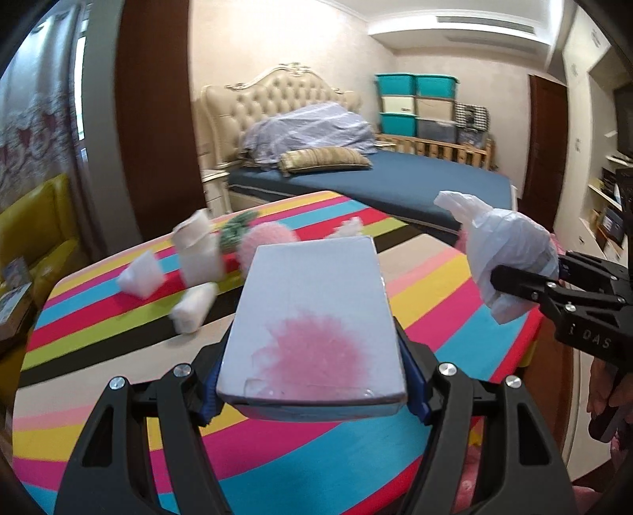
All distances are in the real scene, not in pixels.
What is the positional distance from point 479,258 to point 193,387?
18.6cm

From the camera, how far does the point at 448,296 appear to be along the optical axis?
28.6 cm

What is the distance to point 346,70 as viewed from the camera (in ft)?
8.24

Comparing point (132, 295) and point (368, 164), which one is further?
point (368, 164)

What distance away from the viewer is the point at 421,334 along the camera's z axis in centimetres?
23.8

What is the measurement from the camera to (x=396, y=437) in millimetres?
149

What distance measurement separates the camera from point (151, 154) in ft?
1.96

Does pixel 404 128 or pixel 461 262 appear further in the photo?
pixel 404 128

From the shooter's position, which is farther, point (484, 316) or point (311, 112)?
point (311, 112)

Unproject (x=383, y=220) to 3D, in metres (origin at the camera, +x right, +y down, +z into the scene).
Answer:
(0.141, -0.082, 0.491)

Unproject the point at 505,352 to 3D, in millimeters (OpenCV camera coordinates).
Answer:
(211, 103, 195)

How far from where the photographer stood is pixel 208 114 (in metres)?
1.59

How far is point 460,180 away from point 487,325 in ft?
4.69

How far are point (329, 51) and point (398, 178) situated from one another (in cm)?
232.7

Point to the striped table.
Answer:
[99,349]

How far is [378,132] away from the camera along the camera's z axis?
10.988 feet

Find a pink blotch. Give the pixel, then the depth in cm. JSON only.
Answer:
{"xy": [315, 320], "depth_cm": 10.0}

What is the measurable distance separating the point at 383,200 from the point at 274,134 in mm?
1075

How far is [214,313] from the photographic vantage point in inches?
11.08
